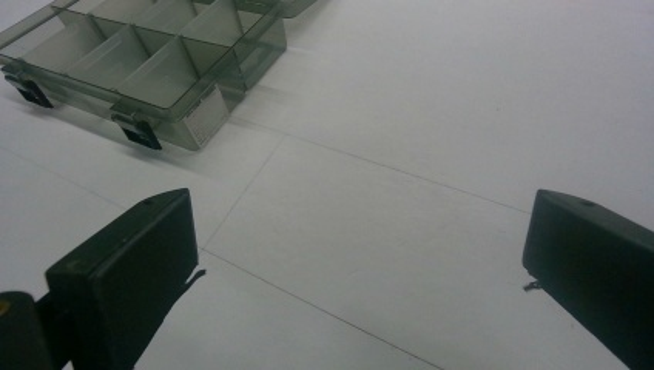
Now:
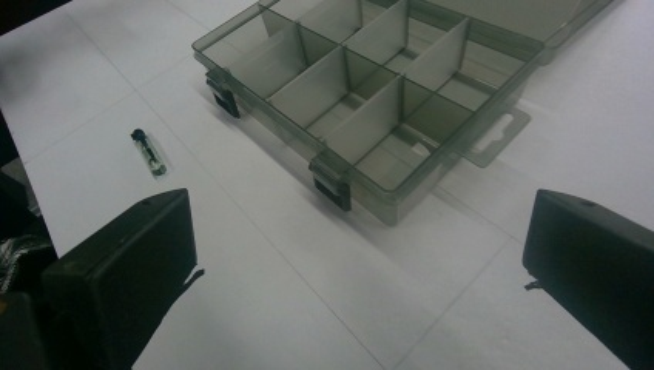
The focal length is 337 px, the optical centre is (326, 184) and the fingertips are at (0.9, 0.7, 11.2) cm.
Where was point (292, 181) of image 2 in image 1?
[111, 144]
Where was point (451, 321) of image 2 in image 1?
[246, 199]
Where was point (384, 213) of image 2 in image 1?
[184, 139]
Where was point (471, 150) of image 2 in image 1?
[254, 86]
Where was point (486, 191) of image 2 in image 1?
[268, 111]
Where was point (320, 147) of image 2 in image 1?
[115, 98]
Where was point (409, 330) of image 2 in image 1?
[216, 216]
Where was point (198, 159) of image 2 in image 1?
[13, 151]
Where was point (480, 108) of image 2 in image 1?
[235, 44]
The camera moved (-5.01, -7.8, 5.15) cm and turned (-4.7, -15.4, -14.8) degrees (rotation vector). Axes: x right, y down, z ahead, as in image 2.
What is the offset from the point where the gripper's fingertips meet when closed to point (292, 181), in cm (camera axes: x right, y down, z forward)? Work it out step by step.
In image 1: (111, 144)
Lens distortion: small
With the camera's turn undone = (111, 144) rotated by (4.7, 15.4, 14.8) degrees = (237, 84)
Parallax in y = 84 - 181 = -97 px
Pixels from centre = 84 - 184 = -100 px
Depth = (focal length * move down - pixels from centre * move ahead) / parallax = (337 * (-7.8) - (-100) * 5.15) / (-97) = (-2628.6 - (-515)) / (-97) = -2113.6 / (-97) = 21.8 cm
Right of the camera = (x - centre x) * depth / focal length = (292 - 326) * 21.8 / 337 = -2.2 cm
Down from the camera = (y - centre y) * depth / focal length = (181 - 184) * 21.8 / 337 = -0.2 cm
Offset = (right, down, depth) - fingertips = (-2.2, -0.2, 21.8) - (0.9, 0.7, 11.2) = (-3.1, -0.9, 10.6) cm
Between the fingers? no
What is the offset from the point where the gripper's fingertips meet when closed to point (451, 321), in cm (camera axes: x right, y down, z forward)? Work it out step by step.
In image 1: (246, 199)
Lens distortion: small
With the camera's turn undone = (246, 199) rotated by (4.7, 15.4, 14.8) degrees = (339, 163)
Parallax in y = 163 - 321 = -158 px
Pixels from centre = 163 - 184 = -21 px
Depth = (focal length * move down - pixels from centre * move ahead) / parallax = (337 * (-7.8) - (-21) * 5.15) / (-158) = (-2628.6 - (-108.15)) / (-158) = -2520.45 / (-158) = 16.0 cm
Right of the camera = (x - centre x) * depth / focal length = (451 - 326) * 16.0 / 337 = 5.9 cm
Down from the camera = (y - centre y) * depth / focal length = (321 - 184) * 16.0 / 337 = 6.5 cm
Offset = (right, down, depth) - fingertips = (5.9, 6.5, 16.0) - (0.9, 0.7, 11.2) = (5.0, 5.8, 4.8) cm
Between the fingers? no
